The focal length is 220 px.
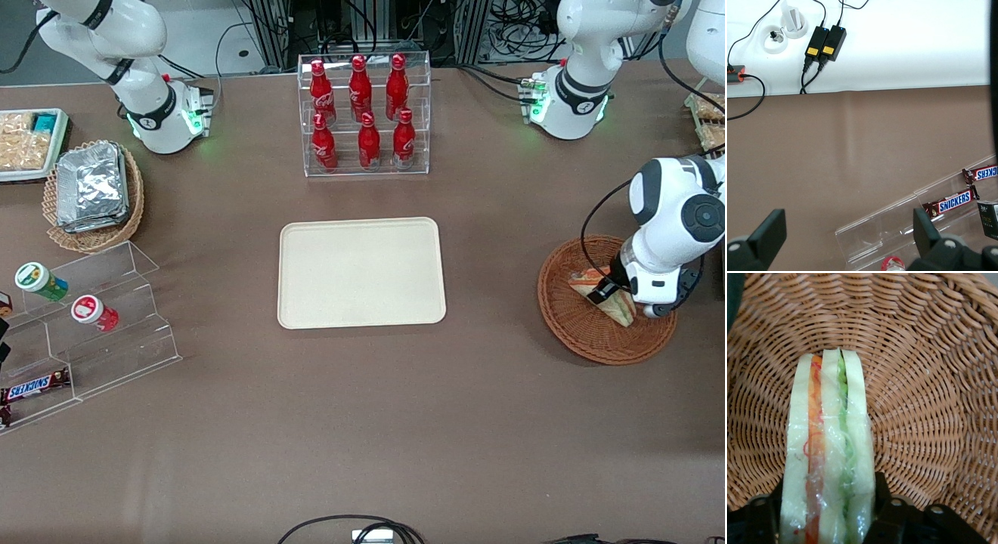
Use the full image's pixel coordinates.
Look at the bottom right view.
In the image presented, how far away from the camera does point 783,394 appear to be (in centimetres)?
19.2

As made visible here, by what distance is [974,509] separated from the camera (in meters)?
0.186

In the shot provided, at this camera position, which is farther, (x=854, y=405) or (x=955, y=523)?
(x=854, y=405)

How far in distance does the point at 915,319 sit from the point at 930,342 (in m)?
0.024

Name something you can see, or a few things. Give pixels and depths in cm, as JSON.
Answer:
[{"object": "basket weave", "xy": [941, 415], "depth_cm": 19.4}, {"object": "sandwich", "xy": [827, 437], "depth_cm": 13.4}]

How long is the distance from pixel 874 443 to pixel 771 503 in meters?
0.109

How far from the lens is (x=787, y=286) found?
0.507ft

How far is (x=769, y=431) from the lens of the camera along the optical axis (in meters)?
0.197

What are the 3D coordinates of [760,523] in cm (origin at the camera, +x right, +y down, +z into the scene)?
(-4.3, 4.9, 9.0)

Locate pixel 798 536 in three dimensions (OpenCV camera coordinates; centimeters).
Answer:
(-3.4, 6.8, 11.3)

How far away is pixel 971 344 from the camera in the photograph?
6.38 inches

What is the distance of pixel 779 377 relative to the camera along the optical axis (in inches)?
7.51

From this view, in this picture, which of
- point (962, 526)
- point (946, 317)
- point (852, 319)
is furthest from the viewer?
point (852, 319)

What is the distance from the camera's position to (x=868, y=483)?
132 mm

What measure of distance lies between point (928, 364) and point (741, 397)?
0.167 m

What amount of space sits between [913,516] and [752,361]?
0.170m

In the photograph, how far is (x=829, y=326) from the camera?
0.182m

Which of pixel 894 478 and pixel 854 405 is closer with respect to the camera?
pixel 854 405
